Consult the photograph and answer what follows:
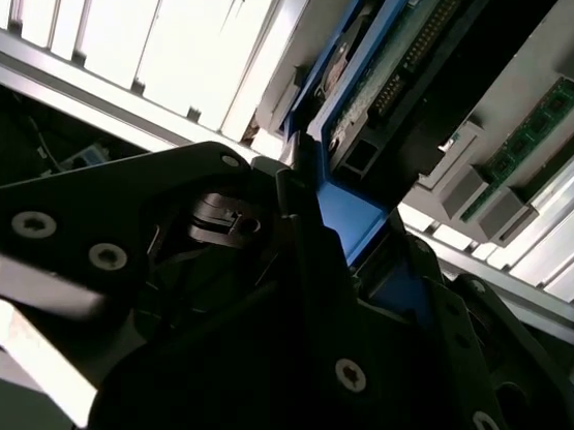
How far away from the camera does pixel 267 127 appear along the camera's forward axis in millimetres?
273

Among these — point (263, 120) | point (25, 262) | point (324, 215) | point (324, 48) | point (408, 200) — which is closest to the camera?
point (25, 262)

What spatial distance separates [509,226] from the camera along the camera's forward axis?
0.931 feet

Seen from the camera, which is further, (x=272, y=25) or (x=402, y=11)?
(x=272, y=25)

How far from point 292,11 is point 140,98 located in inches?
4.60

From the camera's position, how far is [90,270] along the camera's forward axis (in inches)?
2.59

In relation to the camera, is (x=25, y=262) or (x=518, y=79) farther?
(x=518, y=79)

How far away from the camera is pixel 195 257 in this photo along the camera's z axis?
110mm

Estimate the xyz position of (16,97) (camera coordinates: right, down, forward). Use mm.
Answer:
(-758, -329, 1153)

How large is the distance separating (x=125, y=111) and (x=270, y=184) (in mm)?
208

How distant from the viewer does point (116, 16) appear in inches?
9.89

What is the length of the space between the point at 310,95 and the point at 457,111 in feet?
0.39

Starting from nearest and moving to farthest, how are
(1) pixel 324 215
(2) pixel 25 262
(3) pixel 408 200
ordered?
(2) pixel 25 262 → (1) pixel 324 215 → (3) pixel 408 200

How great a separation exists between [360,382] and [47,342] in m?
0.05

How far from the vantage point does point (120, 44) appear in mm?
260

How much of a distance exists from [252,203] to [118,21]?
207 mm

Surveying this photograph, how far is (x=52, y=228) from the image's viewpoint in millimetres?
69

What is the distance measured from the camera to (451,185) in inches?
11.17

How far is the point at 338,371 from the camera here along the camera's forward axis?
65mm

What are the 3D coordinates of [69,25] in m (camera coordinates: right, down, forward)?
(-0.136, -0.119, 0.256)

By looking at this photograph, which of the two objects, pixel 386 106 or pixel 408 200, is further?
pixel 408 200

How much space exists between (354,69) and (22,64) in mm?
238

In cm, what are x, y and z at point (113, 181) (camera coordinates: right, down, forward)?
(-3.6, -0.7, 8.5)
